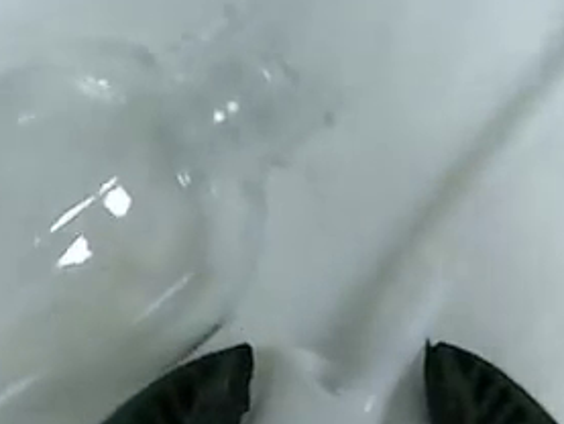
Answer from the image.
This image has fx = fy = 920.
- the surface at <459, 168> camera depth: 14.8cm.
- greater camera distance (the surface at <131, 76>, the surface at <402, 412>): The surface at <131, 76>.
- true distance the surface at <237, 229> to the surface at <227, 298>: 1.2cm.
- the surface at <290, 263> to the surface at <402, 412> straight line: 3.2cm.
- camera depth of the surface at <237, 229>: 15.3cm.
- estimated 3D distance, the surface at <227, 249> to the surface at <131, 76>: 3.2cm.
